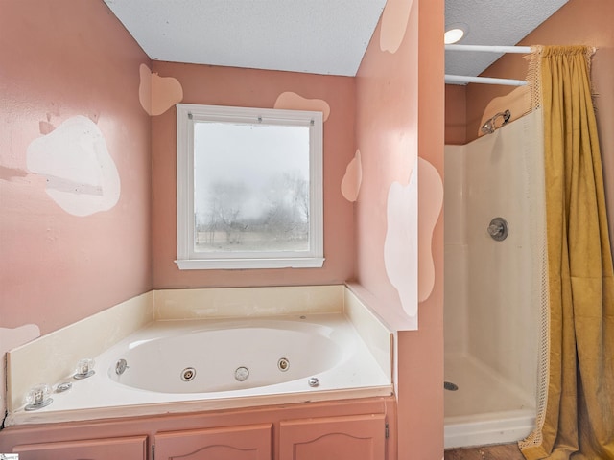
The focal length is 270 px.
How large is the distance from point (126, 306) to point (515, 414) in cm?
210

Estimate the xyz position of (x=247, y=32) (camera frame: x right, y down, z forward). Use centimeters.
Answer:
(-33, -110, 151)

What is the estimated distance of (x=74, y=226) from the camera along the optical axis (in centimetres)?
113

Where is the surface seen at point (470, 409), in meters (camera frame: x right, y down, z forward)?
(0.91, 1.00, 1.52)

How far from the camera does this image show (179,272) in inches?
70.8

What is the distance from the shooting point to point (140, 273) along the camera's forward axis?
1.63m

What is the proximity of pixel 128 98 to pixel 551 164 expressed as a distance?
2.19 metres

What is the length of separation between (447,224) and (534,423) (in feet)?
4.23

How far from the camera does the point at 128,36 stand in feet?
4.96

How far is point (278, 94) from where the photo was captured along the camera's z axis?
6.16ft

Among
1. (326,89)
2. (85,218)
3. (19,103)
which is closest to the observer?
(19,103)

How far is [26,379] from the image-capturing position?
0.92m

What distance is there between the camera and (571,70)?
1.29 meters

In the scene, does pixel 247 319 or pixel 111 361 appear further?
pixel 247 319

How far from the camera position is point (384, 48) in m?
1.35

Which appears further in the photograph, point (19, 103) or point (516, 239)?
point (516, 239)

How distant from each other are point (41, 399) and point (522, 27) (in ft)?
9.15

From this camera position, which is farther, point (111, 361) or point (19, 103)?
point (111, 361)

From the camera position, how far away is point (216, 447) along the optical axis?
935 mm

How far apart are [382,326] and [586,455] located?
3.81 feet

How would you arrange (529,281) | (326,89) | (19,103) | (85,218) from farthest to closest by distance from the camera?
1. (326,89)
2. (529,281)
3. (85,218)
4. (19,103)

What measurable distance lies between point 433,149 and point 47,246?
4.78 feet

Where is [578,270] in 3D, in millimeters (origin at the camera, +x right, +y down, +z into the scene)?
(1239, 186, 1246)
